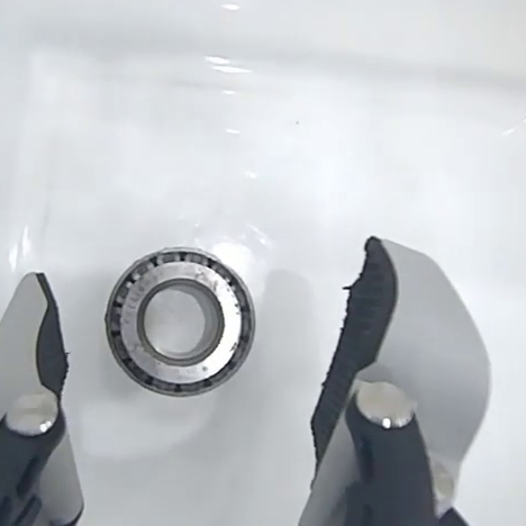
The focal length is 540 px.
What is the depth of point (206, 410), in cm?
15.2
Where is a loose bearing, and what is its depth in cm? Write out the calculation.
Location: (182, 320)
Edges: (106, 323), (254, 323)
Span in the image = 254 − 106 = 148 px
Actual span ≈ 3.9 cm
Depth = focal length × actual span / span in the image = 540 × 3.9 / 148 = 14.2 cm
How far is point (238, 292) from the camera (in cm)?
14.2
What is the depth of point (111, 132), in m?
0.153
